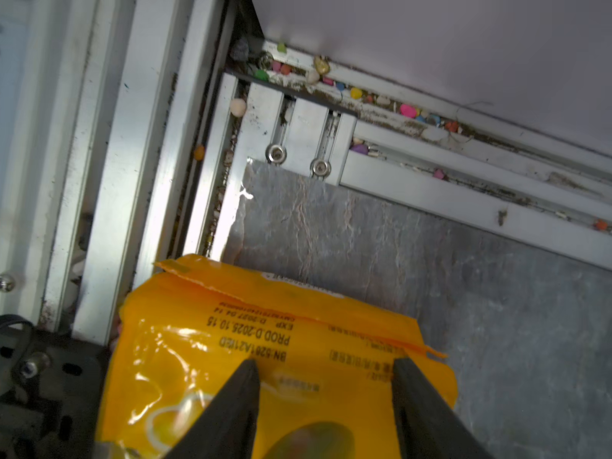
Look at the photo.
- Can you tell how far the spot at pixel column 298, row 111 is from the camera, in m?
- About 0.165m
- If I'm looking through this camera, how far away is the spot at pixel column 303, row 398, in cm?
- About 9.8cm
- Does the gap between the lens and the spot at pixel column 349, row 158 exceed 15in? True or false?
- False
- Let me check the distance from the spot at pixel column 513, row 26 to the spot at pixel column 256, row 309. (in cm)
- About 16.5cm
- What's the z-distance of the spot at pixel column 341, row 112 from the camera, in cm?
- About 16.3cm
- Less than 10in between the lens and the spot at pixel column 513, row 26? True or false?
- True
